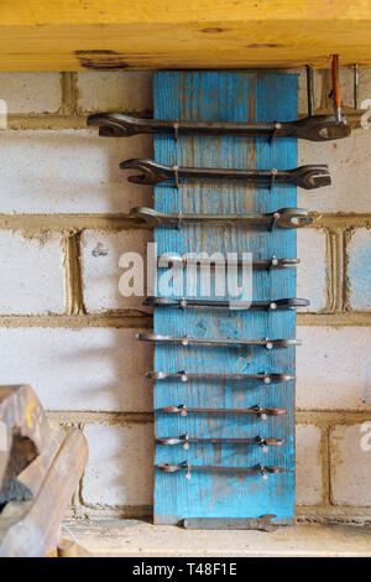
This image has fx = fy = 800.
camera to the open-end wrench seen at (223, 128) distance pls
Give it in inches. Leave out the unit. 31.2
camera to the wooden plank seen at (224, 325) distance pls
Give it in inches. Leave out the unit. 32.2
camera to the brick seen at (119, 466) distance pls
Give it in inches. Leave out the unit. 33.4
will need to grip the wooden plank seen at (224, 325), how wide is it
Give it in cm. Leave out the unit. 14.0
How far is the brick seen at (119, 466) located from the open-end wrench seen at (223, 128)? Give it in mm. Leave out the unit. 366
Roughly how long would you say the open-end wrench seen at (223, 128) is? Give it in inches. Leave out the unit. 10.0
